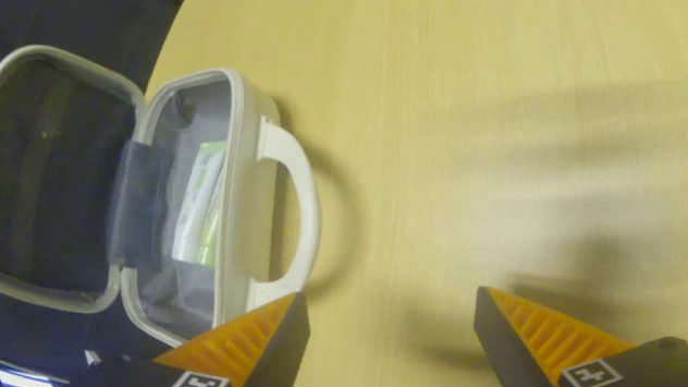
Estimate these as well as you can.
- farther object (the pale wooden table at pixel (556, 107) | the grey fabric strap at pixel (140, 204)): The grey fabric strap.
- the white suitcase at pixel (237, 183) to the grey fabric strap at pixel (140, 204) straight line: 21 cm.
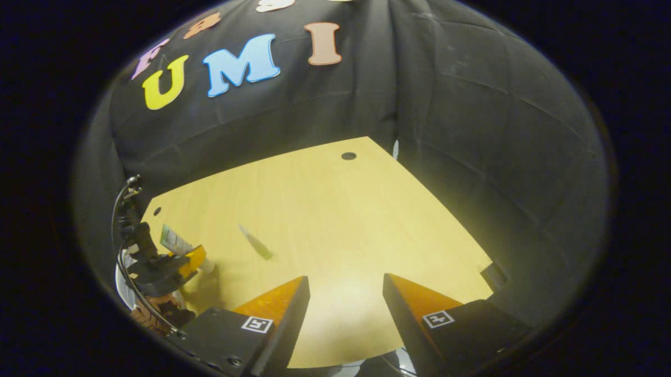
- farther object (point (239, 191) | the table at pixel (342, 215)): Point (239, 191).
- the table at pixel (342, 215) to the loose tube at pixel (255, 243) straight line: 21 cm.
